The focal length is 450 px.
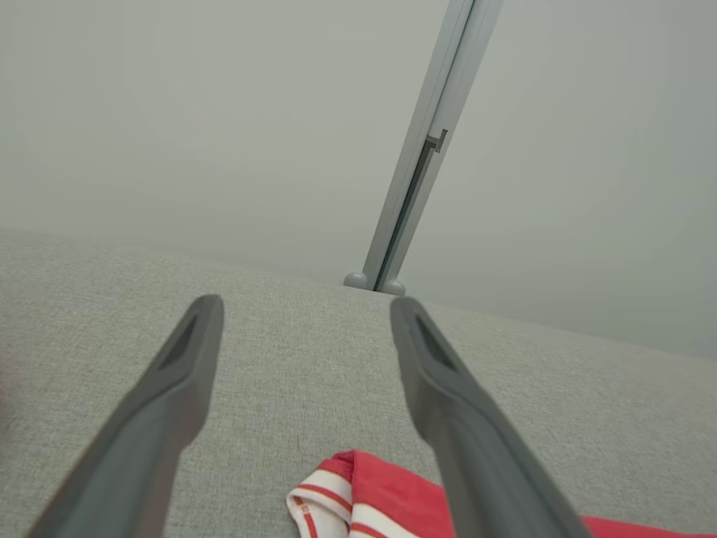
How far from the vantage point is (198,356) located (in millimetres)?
81

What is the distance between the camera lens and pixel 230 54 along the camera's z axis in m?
0.615

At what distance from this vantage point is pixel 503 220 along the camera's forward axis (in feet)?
2.503

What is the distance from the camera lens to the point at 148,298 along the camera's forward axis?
1.128 feet

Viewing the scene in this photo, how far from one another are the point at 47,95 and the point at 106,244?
1.213ft

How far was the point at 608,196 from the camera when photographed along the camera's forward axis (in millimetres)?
756

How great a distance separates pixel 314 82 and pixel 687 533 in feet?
2.046

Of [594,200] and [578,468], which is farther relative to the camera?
[594,200]

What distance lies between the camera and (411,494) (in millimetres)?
219

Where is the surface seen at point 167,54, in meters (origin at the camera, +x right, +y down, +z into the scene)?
(-0.269, -0.302, 0.608)

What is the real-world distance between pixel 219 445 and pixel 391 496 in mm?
95

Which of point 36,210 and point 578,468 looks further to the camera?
point 36,210

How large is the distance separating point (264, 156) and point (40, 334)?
18.46 inches

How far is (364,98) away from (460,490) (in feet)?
2.147

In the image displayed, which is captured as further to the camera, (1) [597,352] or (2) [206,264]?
(1) [597,352]

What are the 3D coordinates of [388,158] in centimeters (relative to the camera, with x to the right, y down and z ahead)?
(4.6, -17.1, 70.2)

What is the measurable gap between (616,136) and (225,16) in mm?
603

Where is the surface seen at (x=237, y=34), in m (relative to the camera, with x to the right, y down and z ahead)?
(-0.167, -0.324, 0.606)

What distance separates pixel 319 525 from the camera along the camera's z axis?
0.675 ft

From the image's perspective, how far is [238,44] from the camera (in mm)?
611

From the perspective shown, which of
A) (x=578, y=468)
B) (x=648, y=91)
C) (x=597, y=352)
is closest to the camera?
(x=578, y=468)

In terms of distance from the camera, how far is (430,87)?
66.1 cm

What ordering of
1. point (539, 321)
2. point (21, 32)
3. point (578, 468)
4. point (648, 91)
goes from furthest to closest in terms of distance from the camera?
point (539, 321) → point (648, 91) → point (21, 32) → point (578, 468)
